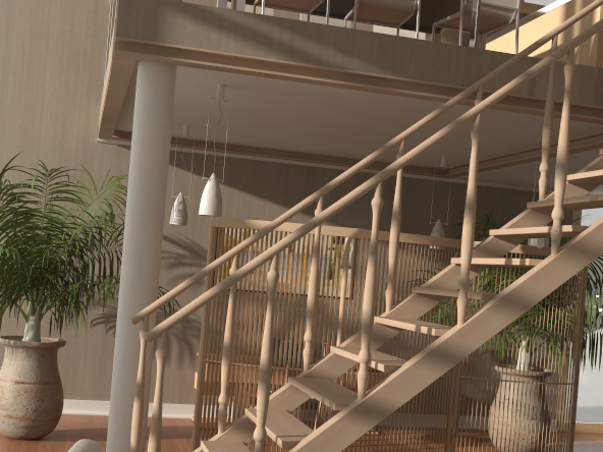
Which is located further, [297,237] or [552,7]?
[552,7]

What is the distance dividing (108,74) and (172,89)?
0.99m

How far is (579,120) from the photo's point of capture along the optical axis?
5.29 m

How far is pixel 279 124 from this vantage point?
6.85 metres

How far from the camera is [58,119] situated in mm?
7865

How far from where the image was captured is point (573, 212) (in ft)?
29.7

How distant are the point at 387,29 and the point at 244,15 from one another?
2914mm

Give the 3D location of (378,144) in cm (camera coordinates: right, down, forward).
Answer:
(63, -67, 739)

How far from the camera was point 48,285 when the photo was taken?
6579mm

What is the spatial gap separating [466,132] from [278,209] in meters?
2.34

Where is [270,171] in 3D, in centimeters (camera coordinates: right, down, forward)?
(-28, -50, 830)

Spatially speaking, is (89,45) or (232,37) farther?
(89,45)

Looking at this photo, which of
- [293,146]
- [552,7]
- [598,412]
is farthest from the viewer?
[598,412]

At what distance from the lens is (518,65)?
510 cm

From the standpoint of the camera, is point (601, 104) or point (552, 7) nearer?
point (601, 104)

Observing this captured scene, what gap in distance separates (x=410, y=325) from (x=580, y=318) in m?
1.58

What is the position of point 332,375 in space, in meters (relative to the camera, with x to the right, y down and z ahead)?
(0.16, 0.77, 4.64)

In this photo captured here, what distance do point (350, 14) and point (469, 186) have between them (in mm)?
2590

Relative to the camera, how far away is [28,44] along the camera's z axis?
782cm

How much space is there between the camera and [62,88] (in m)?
7.88

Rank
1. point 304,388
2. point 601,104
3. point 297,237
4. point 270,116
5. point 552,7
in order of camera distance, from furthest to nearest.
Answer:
point 552,7
point 270,116
point 601,104
point 304,388
point 297,237

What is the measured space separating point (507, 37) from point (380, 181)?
14.7 ft

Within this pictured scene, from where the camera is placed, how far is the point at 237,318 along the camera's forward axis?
486 cm
